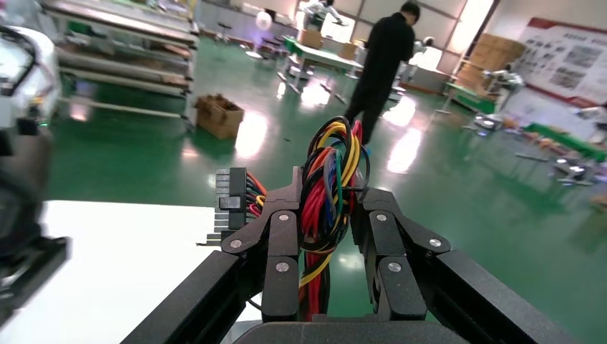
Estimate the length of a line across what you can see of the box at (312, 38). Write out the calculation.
True size ≈ 35.6 cm
Opposite edges: (298, 38), (321, 39)
Apparent size = √((321 − 298)² + (39 − 38)²) = 23 px
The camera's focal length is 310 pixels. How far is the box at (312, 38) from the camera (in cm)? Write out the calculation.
Distance = focal length × true size / apparent size = 310 × 35.6 / 23 = 479.8 cm
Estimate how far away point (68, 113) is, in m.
2.508
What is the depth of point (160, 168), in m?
2.293
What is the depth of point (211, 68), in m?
4.577
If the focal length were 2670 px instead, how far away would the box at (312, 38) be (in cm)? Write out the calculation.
Distance = focal length × true size / apparent size = 2670 × 35.6 / 23 = 4132.7 cm
